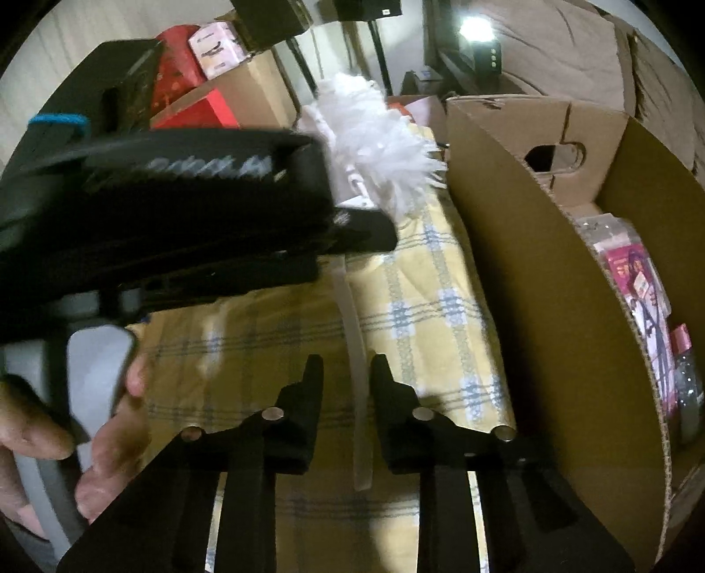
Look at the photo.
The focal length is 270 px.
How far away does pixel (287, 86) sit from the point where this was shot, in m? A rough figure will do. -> 0.68 meters
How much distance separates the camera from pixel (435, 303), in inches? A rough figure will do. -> 5 inches
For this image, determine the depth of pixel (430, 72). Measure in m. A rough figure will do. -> 0.60 meters
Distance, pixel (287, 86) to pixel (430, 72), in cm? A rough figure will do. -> 46 centimeters
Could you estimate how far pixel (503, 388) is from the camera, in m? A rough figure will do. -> 0.11 meters
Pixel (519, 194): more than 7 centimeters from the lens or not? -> yes
